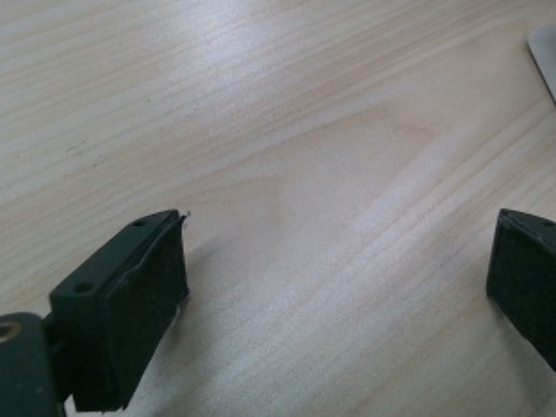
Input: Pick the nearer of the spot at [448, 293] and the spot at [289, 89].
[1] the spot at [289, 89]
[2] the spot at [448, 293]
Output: 2
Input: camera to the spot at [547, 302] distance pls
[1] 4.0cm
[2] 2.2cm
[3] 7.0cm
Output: 3
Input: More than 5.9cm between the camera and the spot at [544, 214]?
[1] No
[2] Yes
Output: 2
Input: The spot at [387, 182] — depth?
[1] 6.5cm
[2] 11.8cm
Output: 2
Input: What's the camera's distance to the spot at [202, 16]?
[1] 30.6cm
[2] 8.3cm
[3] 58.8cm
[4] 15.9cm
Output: 4
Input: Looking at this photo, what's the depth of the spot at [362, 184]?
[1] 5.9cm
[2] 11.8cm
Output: 2
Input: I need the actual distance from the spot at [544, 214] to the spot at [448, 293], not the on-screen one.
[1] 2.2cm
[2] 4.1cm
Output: 2
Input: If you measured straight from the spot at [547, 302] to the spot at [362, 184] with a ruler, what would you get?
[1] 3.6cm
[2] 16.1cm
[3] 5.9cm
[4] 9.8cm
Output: 3
